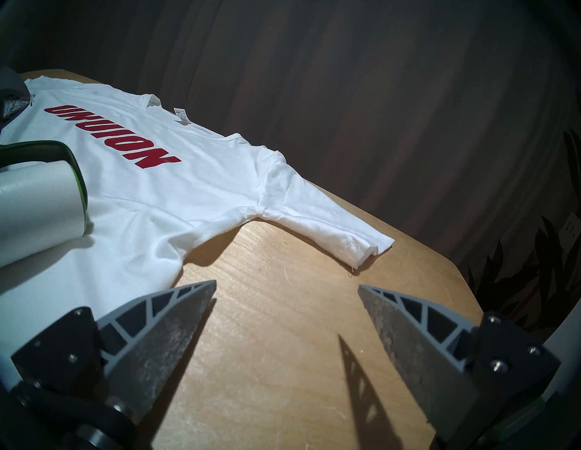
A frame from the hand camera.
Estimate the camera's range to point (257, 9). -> Roughly 78.3 cm from the viewpoint.
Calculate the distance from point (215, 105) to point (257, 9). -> About 45.8 cm.
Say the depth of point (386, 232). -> About 34.6 cm.
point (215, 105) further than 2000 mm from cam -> no
